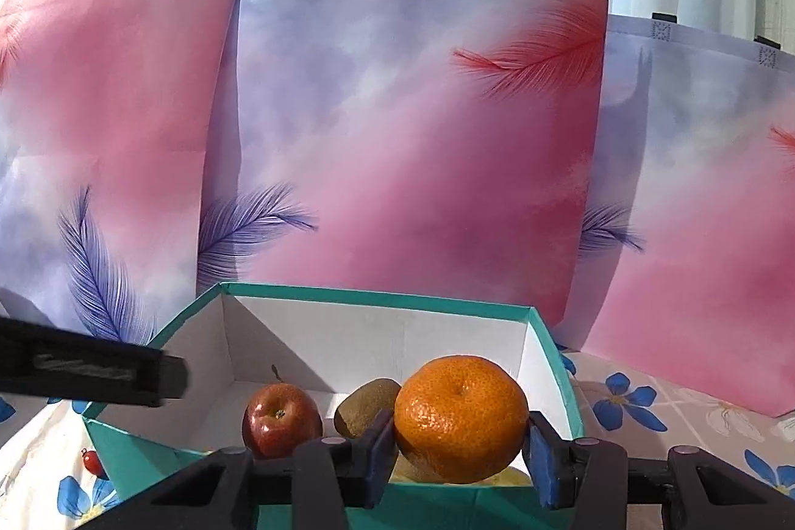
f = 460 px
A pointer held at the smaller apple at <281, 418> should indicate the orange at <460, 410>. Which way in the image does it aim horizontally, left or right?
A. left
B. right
B.
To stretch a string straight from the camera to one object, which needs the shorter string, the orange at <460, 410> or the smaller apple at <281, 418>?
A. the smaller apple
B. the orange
B.
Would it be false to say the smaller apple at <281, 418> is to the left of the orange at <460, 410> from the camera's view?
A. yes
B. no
B.
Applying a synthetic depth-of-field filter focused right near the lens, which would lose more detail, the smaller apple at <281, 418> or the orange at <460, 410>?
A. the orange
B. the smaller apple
B.
